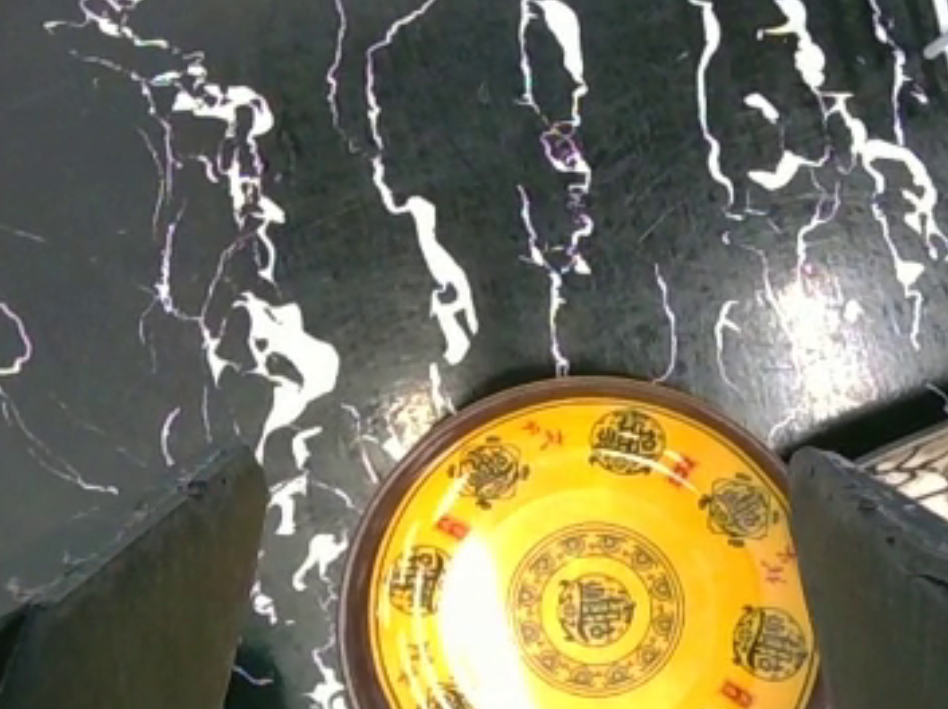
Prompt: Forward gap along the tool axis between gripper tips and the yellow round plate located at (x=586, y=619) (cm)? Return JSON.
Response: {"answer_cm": 6.1}

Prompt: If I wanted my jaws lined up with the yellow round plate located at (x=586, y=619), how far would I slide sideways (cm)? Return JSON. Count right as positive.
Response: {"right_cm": 1.5}

